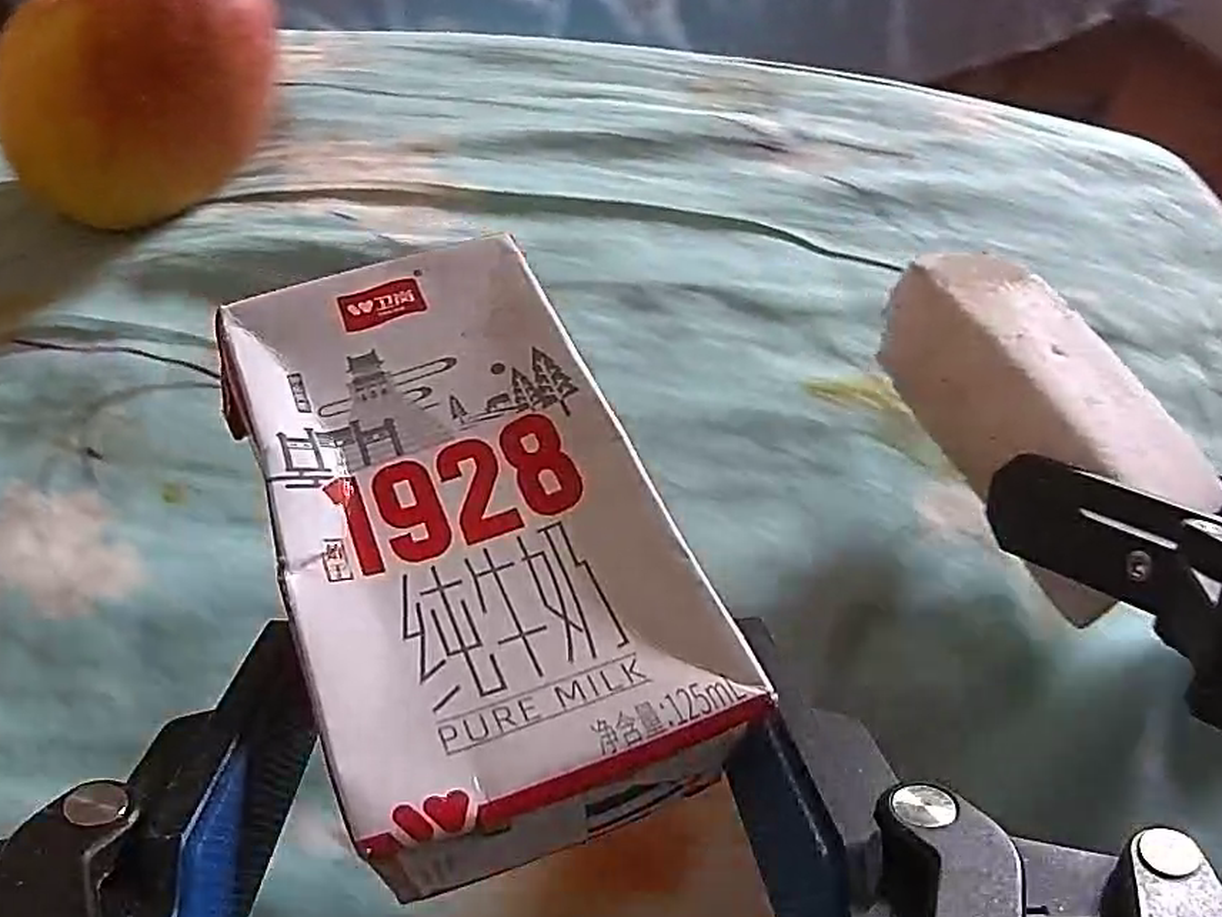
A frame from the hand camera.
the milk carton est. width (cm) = 4.6
